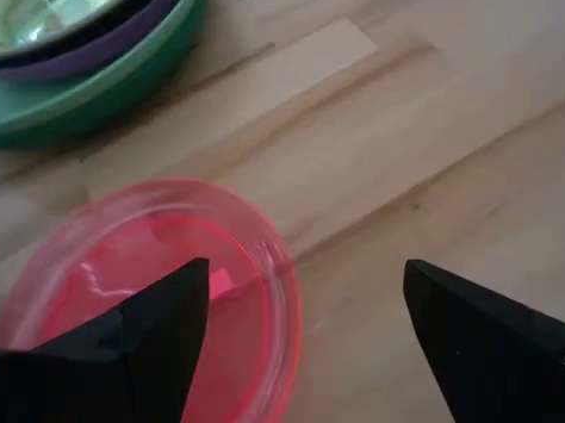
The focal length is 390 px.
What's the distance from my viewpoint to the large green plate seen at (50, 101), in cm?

Looks like 21.2 cm.

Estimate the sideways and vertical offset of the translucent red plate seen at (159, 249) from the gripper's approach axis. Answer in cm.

To center the translucent red plate seen at (159, 249) on the tool axis, the gripper moves 7.7 cm left and 3.9 cm down.

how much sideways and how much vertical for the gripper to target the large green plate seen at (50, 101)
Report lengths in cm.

The offset is 13.7 cm left and 4.1 cm up.

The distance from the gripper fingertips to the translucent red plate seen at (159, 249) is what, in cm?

Something like 13.3 cm.

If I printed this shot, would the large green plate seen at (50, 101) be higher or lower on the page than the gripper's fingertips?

In the shot, the large green plate seen at (50, 101) appears higher than the gripper's fingertips.

